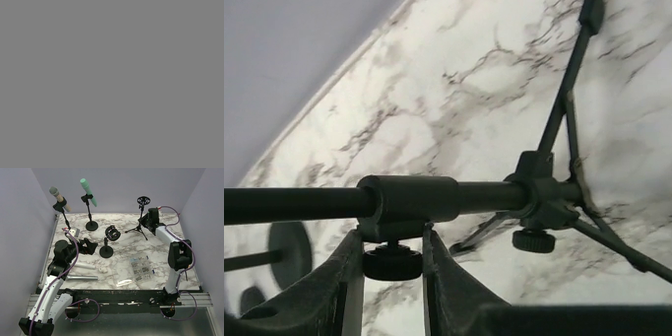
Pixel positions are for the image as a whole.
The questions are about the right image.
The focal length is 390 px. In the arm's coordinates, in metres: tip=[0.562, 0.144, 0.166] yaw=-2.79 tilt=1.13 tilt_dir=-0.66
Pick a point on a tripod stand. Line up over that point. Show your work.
Tripod stand: at (409, 198)
Where the gripper would land: (516, 225)
Error right in the picture ≈ 0.016 m (measured parallel to the ground, though from here the point appears left of the landing spot)
Error up in the picture ≈ 0.015 m
Picture right, in the arm's axes = (cos(yaw), sin(yaw)) = (cos(-2.79), sin(-2.79)) = (-0.939, -0.344)
Picture up, in the arm's axes = (-sin(yaw), cos(yaw)) = (0.344, -0.939)
Move = error right × picture right + error up × picture up = 0.016 × (-0.939, -0.344) + 0.015 × (0.344, -0.939) = (-0.010, -0.020) m
Target = tip + move = (0.562, 0.144) + (-0.010, -0.020) = (0.552, 0.124) m
Distance to move = √((-0.010)² + (-0.020)²) = 0.022 m
Already lined up (within 0.02 m)? 0.022 ≥ 0.02, so no
